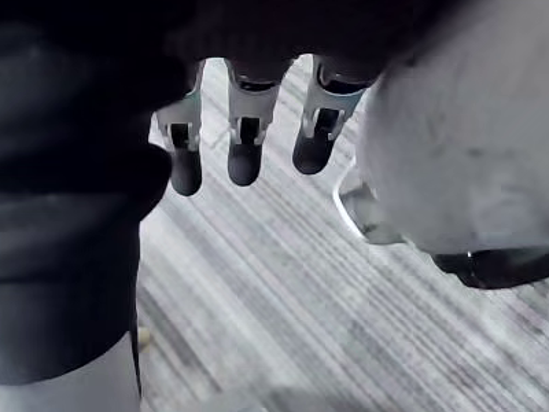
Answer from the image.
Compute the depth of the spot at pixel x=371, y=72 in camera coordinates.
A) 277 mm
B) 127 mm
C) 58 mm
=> B
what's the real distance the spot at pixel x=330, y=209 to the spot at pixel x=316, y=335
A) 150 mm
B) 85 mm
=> A
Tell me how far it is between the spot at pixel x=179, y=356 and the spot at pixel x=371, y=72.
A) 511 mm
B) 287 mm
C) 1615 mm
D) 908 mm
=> A
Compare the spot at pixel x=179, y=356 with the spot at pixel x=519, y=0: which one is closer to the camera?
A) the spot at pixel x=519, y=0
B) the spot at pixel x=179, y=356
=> A
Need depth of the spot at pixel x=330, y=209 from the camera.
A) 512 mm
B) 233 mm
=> A
